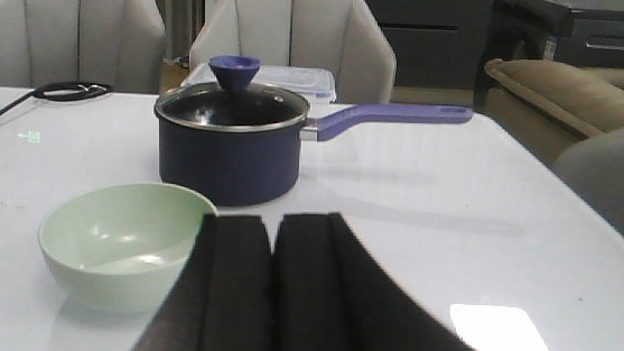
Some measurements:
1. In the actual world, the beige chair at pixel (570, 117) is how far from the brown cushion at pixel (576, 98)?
approx. 60 millimeters
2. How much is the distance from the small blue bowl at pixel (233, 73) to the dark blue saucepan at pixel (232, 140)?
approx. 89 millimeters
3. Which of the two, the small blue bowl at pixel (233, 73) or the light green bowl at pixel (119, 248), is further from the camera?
the small blue bowl
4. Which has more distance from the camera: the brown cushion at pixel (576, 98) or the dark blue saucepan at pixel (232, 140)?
the brown cushion
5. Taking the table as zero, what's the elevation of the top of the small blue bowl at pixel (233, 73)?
approx. 137 millimeters
